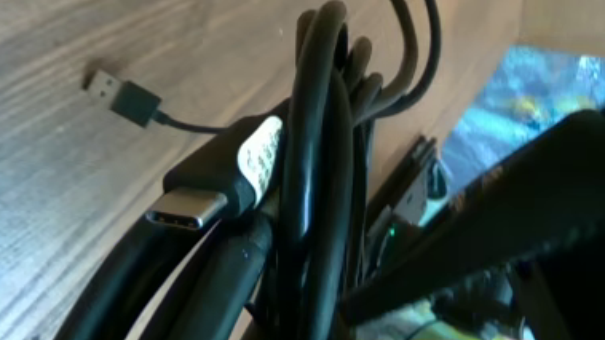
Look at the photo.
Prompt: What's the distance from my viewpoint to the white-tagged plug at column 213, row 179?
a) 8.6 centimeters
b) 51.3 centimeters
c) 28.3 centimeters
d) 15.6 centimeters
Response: a

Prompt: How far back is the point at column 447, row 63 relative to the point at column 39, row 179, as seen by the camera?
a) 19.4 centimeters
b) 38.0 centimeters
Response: b

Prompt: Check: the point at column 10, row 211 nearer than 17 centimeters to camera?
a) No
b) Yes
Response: a

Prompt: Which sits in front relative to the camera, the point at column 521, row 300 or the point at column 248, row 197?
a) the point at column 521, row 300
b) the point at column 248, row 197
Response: b

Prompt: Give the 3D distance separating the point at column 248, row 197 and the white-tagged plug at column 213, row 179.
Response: 0.7 centimeters

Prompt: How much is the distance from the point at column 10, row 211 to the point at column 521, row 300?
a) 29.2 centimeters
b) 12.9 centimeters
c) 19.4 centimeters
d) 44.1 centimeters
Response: c

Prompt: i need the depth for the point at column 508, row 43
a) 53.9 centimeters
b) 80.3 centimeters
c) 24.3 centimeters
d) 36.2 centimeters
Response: b

